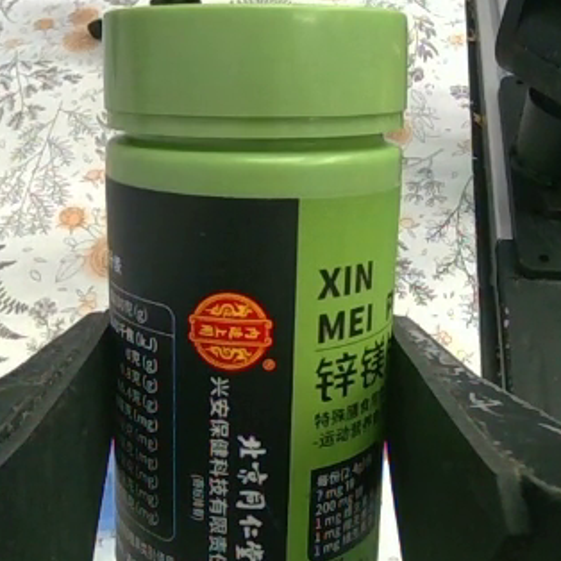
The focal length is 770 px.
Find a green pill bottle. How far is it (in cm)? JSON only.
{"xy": [252, 90], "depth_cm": 10.5}
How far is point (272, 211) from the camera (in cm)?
10.8
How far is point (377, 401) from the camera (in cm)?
12.7
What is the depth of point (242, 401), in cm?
11.4
